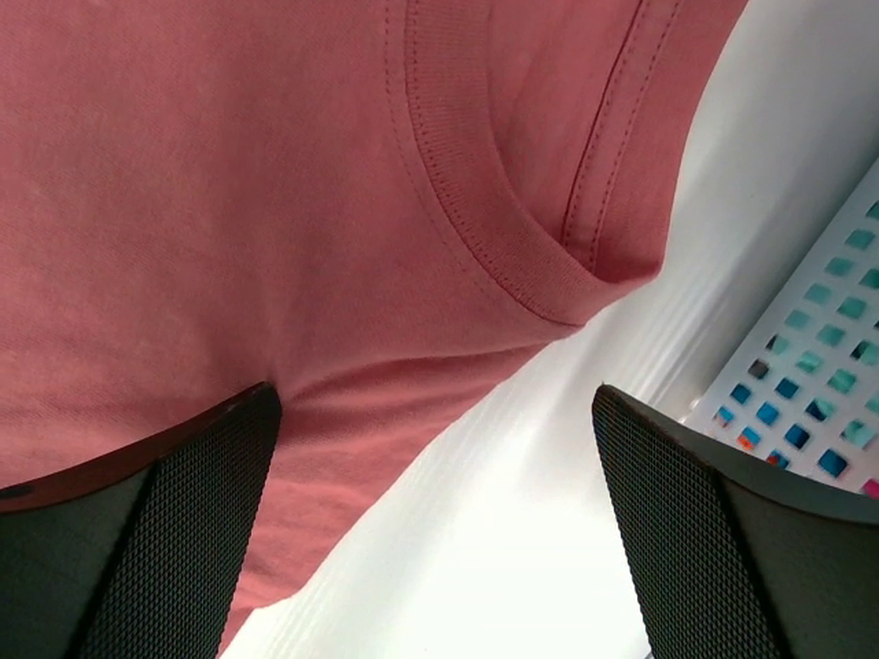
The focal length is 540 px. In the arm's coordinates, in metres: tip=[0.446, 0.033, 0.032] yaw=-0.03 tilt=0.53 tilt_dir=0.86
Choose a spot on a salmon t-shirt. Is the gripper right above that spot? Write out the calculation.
Salmon t-shirt: pixel (349, 202)
Going straight down, the gripper lands at: (423, 381)
Gap right in the image ≈ -0.017 m
Gap up in the image ≈ 0.052 m
Image right, in the arm's axes = (cos(yaw), sin(yaw)) = (cos(-0.03), sin(-0.03)) = (1.000, -0.030)
Image up, in the arm's axes = (-sin(yaw), cos(yaw)) = (0.030, 1.000)
Move = gap right × image right + gap up × image up = -0.017 × (1.000, -0.030) + 0.052 × (0.030, 1.000) = (-0.015, 0.053) m
Target = tip + move = (0.446, 0.033) + (-0.015, 0.053) = (0.431, 0.086) m
Distance to move = √((-0.015)² + 0.053²) = 0.055 m
Lined up (within 0.02 m)? 0.055 ≥ 0.02, so no
